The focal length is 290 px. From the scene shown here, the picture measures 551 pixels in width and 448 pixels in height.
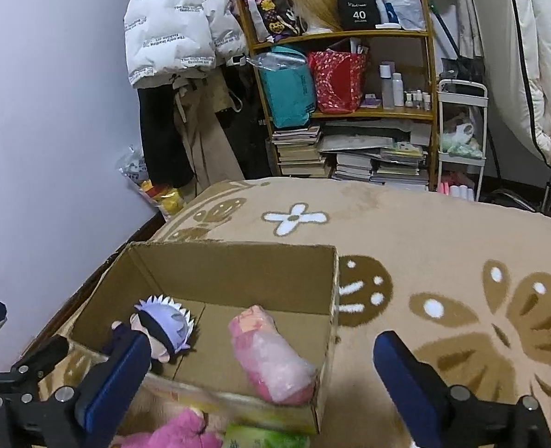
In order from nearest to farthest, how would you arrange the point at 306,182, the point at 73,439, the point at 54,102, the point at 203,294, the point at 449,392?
the point at 73,439 → the point at 449,392 → the point at 203,294 → the point at 306,182 → the point at 54,102

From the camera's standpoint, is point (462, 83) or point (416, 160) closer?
point (462, 83)

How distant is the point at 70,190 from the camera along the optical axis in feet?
3.141

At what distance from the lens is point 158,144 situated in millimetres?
1045

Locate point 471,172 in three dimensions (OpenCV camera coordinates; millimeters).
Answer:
(787, -225, 939)

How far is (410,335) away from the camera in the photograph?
0.886 feet

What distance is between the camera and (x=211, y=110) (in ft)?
3.622

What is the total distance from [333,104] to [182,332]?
1.004 metres

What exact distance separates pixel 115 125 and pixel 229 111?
1.715ft

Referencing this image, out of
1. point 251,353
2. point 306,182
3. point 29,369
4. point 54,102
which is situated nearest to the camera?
point 29,369

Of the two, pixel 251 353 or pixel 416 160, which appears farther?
pixel 416 160

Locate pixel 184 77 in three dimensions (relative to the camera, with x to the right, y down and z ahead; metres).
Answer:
(-0.325, -0.551, 0.919)

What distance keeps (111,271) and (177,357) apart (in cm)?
12.8

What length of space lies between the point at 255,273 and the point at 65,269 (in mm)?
1098

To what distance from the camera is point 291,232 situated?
0.452 meters

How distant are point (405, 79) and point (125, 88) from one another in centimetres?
124.3

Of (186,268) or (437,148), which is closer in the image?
(186,268)

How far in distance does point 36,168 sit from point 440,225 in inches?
50.11

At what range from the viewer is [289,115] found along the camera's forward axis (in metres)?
1.074

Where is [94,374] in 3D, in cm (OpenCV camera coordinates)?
(-5.6, 4.6, 6.6)

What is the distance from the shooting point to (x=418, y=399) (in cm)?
6.5

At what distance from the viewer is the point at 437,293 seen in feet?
1.005

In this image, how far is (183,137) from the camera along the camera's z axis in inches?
43.39
